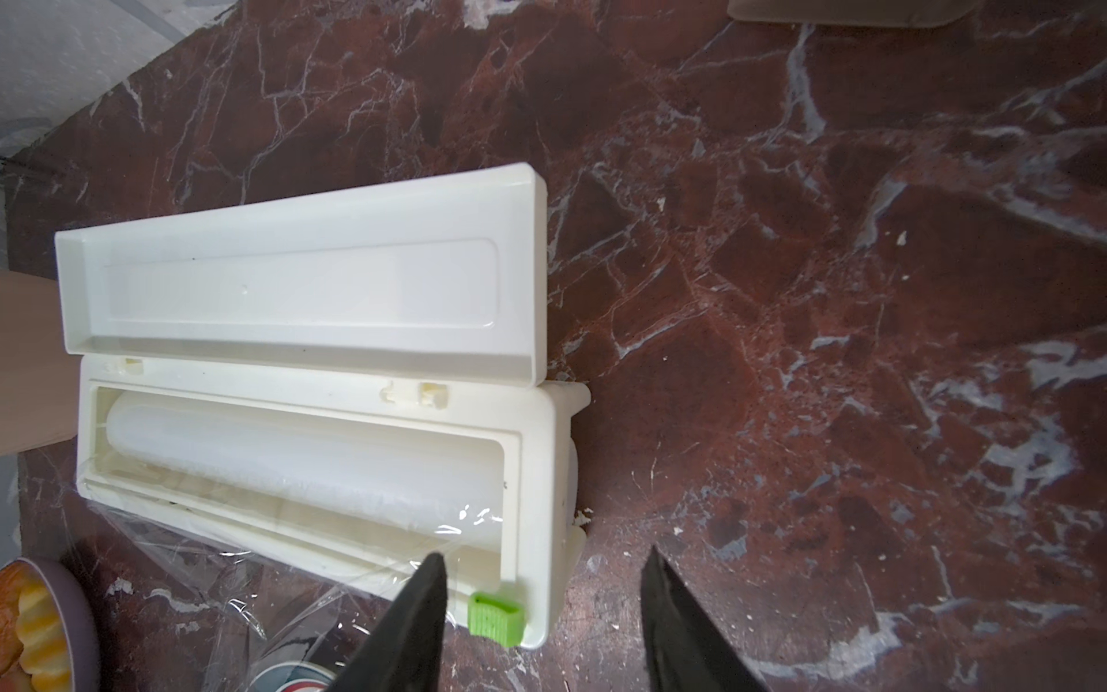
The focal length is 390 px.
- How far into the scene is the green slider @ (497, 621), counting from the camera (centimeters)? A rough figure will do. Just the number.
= 14
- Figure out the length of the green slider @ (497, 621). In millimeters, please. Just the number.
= 22
